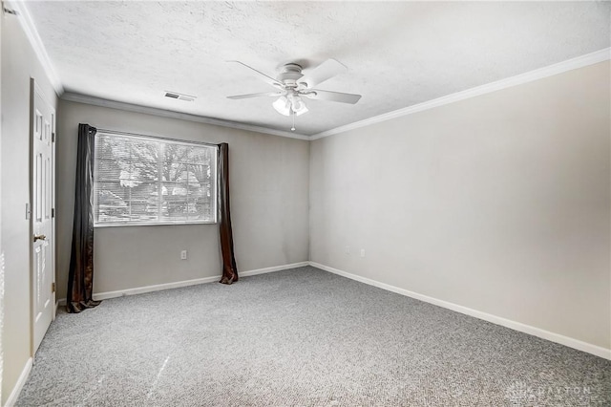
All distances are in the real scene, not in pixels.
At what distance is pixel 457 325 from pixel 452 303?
492 millimetres

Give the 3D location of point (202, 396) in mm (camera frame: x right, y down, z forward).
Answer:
(-641, 1207, 1904)

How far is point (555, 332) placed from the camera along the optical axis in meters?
2.71

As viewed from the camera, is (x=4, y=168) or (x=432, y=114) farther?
(x=432, y=114)

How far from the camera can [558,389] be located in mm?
2004

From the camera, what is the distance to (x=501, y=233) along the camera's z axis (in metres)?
3.08

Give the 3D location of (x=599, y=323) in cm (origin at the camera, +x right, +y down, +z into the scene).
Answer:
(238, 97, 247)

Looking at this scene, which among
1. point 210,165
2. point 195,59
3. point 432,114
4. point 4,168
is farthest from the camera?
point 210,165

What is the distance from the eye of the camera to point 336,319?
3148mm

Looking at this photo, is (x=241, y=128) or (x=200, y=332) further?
(x=241, y=128)

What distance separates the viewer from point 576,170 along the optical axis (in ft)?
8.55

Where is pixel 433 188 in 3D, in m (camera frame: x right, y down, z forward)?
(1.56, -0.18, 3.70)

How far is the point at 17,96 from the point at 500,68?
3728 mm

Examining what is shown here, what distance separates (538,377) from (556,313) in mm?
857

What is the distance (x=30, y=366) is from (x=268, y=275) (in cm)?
310

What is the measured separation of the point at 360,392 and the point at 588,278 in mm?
2168

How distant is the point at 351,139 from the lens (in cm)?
482

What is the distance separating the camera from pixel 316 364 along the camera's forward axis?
229cm

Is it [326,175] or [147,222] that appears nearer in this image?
[147,222]

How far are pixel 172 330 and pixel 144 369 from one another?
68 centimetres

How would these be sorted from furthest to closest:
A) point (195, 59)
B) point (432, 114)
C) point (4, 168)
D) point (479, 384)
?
point (432, 114), point (195, 59), point (479, 384), point (4, 168)

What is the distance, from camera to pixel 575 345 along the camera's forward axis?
258 centimetres

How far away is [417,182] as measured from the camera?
3885 mm
